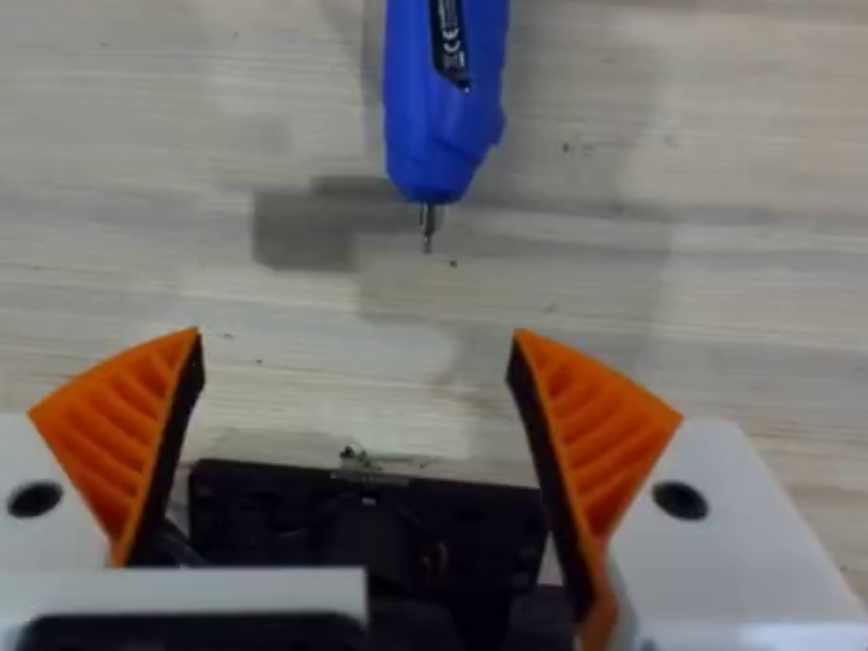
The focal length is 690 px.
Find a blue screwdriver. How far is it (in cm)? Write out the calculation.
Position in the image: (448, 10)
Endpoints: (385, 110), (503, 115)
Size in the image = sqrt((503 - 385)**2 + (115 - 110)**2) = 118 px
True size ~ 4.5 cm
Distance from the camera = focal length * true size / size in the image = 690 * 4.5 / 118 = 26.3 cm
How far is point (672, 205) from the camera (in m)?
0.307
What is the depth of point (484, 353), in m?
0.346
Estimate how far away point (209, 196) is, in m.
0.320
